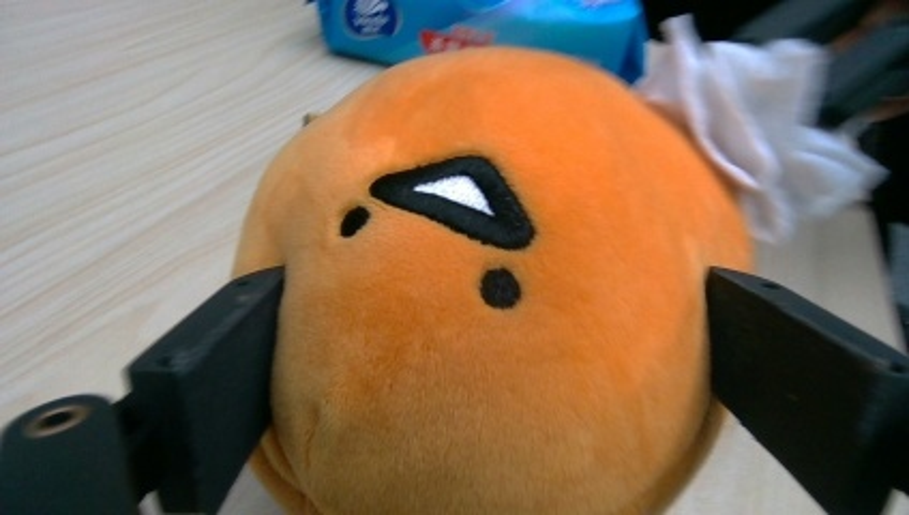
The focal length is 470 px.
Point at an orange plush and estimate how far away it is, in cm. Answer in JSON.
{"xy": [496, 219], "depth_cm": 7.3}
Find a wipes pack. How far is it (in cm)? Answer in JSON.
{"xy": [382, 31], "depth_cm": 28.0}
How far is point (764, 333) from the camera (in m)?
0.073
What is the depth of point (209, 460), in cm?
6.4
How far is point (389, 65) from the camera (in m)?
0.304
